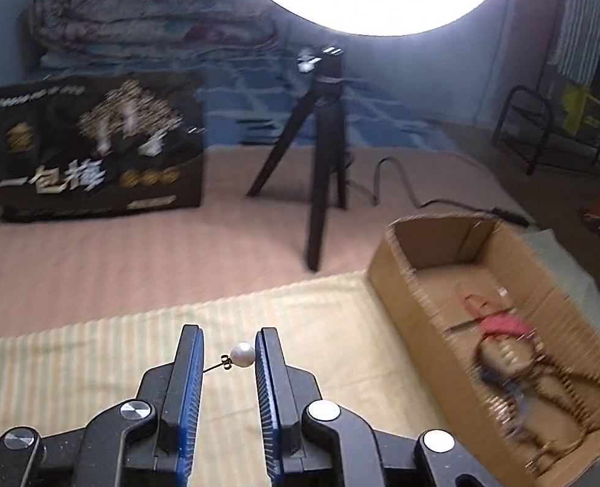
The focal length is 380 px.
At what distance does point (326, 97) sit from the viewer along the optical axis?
32.1 centimetres

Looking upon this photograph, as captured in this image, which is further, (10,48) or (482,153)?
(482,153)

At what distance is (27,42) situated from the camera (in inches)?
28.10

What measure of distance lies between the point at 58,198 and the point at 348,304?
30.1 centimetres

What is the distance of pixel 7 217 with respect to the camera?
12.60 inches

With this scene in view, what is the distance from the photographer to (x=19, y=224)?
1.050ft

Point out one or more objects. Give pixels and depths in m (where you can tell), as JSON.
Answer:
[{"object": "white pearl earring", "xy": [242, 352], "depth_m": 0.117}, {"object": "clothes rack", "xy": [594, 39]}, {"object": "black printed bag", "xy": [96, 144], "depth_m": 0.317}, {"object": "black tripod", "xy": [318, 174], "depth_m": 0.344}]

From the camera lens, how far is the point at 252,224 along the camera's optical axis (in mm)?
399

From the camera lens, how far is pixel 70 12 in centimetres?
70.9

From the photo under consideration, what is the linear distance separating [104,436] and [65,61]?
1.070 m

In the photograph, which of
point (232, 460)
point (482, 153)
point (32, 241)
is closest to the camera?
point (232, 460)

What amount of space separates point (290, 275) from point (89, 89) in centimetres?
25.6

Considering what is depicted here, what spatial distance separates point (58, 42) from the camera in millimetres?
741

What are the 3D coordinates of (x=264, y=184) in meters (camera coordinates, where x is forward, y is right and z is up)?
(0.434, -0.041, 0.068)

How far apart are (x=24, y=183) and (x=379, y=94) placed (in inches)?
35.48

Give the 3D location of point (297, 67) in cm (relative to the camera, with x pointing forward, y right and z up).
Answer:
(102.2, 1.0, 51.1)

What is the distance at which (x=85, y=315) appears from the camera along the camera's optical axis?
26.3 centimetres

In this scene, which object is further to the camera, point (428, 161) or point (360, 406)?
point (428, 161)
